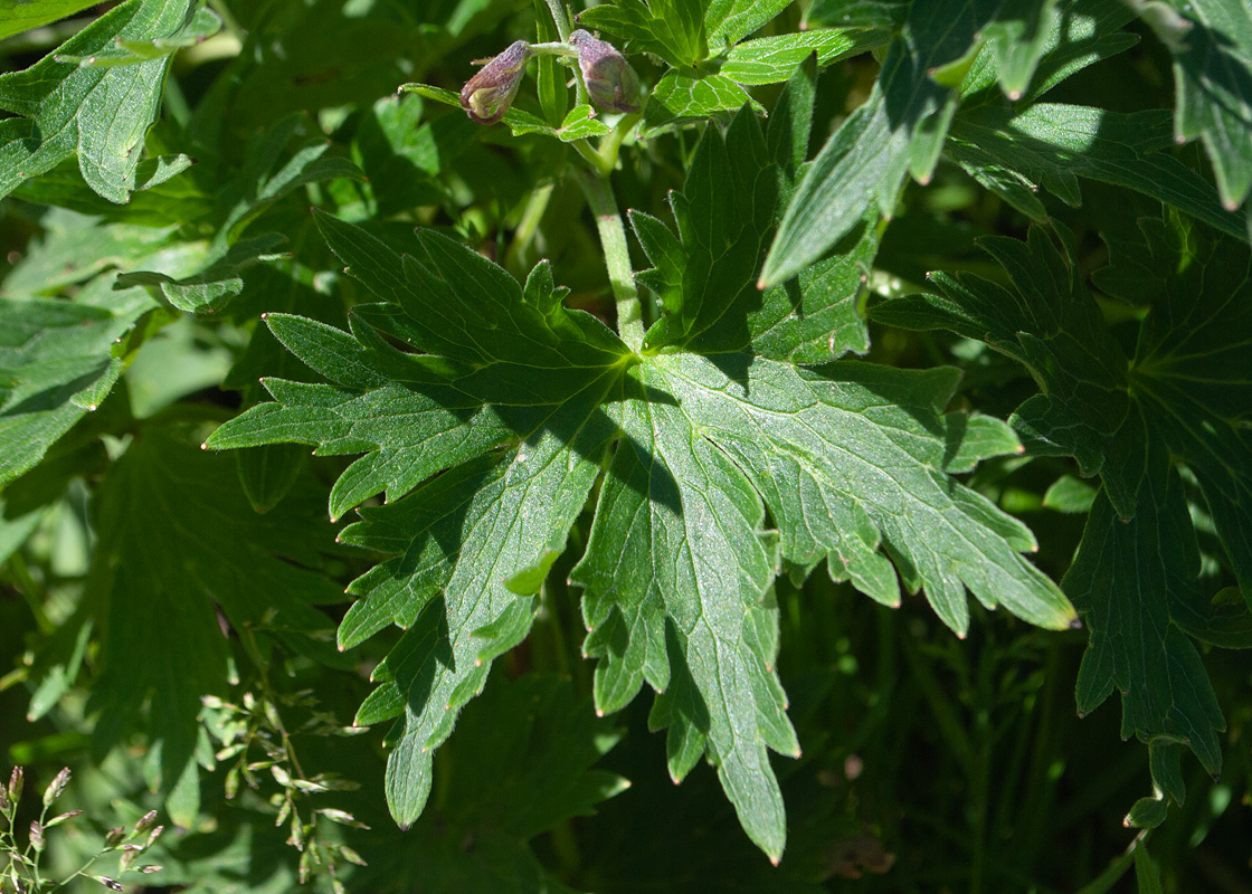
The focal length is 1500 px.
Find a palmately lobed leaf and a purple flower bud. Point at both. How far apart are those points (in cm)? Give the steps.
Palmately lobed leaf: pixel (658, 465), depth ≈ 24.4 cm
Purple flower bud: pixel (496, 84), depth ≈ 23.1 cm
Difference in the image plane ≈ 6.4 cm
Depth difference = 24.4 - 23.1 = 1.3 cm
Straight-line distance = sqrt(difference in the image plane^2 + depth difference^2) = sqrt(6.4^2 + 1.3^2) = 6.5 cm
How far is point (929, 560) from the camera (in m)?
0.226
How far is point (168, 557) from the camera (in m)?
0.291
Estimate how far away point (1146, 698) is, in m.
0.239
